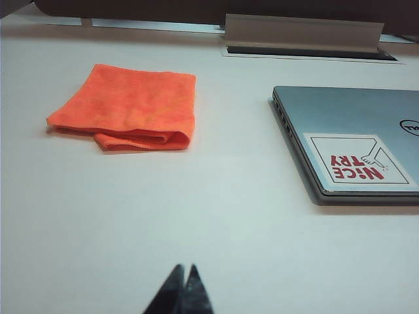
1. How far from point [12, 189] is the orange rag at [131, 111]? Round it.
16 centimeters
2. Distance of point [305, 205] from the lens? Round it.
29 centimeters
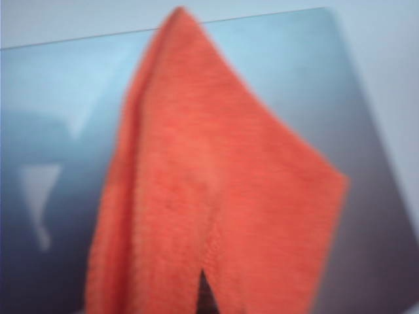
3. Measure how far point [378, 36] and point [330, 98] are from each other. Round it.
11 centimeters
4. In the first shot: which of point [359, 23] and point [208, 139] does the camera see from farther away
Point [359, 23]
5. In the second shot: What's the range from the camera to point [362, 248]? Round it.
21 centimeters
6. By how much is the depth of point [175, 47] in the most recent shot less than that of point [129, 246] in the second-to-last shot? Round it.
11 centimeters
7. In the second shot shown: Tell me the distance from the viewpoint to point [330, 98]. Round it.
22 centimeters
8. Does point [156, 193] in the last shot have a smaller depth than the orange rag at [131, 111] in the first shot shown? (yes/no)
Yes
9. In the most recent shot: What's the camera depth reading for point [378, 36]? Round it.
27 centimeters
